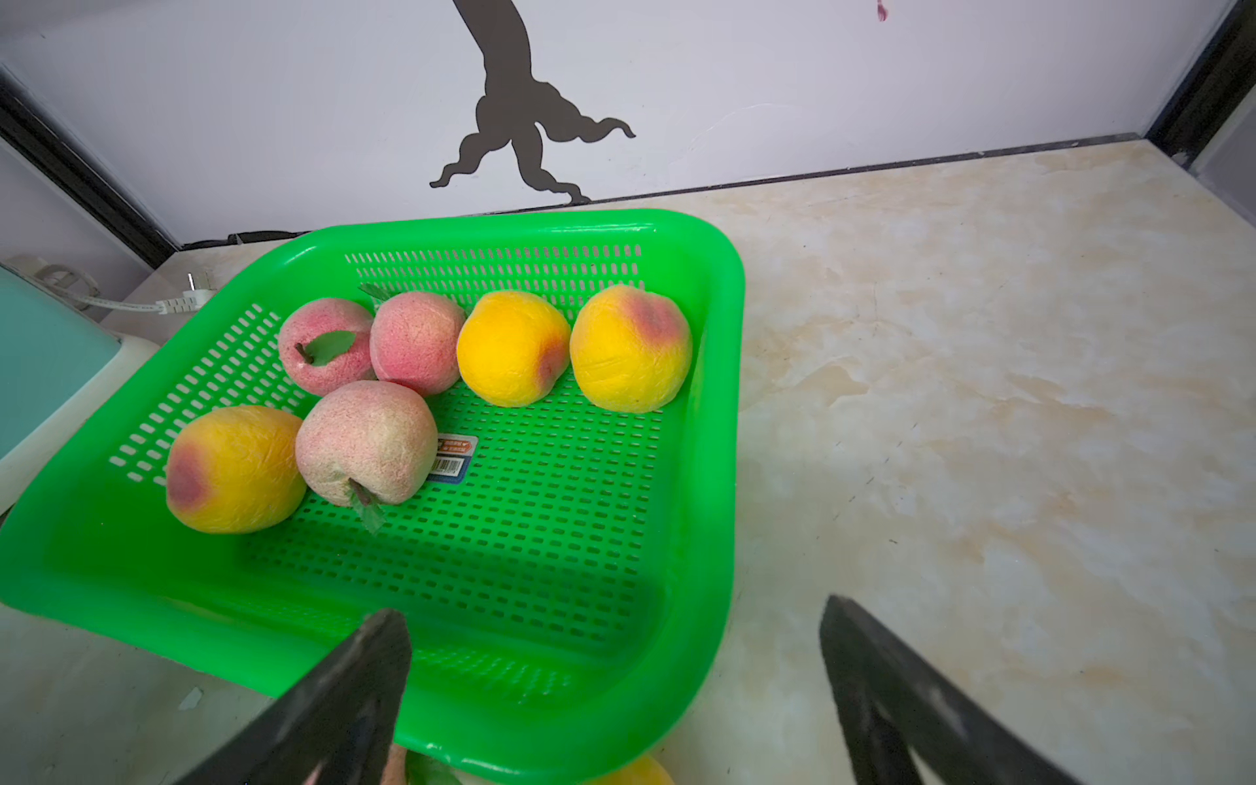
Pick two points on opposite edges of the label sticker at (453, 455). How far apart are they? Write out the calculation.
True size ≈ 3.4 cm
Opposite edges: (447, 483), (458, 434)
Size in pixels = √((458 - 447)² + (483 - 434)²) = 50 px
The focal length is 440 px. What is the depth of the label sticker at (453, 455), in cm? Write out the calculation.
Distance = focal length × true size / size in pixels = 440 × 3.4 / 50 = 29.9 cm
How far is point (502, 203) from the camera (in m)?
0.543
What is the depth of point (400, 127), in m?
0.499
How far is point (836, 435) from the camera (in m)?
0.275
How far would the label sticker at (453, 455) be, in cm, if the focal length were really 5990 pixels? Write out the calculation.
Distance = focal length × true size / size in pixels = 5990 × 3.4 / 50 = 407.3 cm
